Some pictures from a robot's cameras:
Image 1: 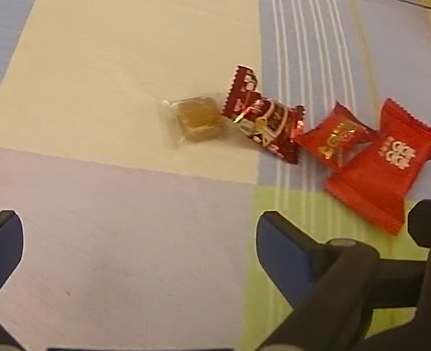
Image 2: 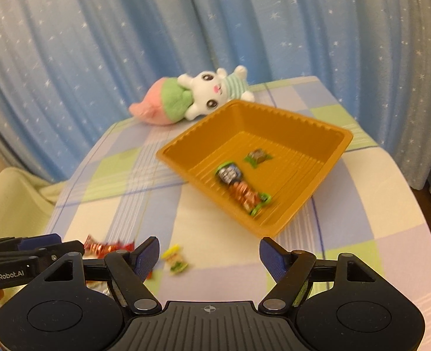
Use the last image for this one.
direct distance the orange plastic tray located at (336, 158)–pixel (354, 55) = 0.681 m
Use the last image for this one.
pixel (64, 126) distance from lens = 0.870 m
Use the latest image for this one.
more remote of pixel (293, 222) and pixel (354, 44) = pixel (354, 44)
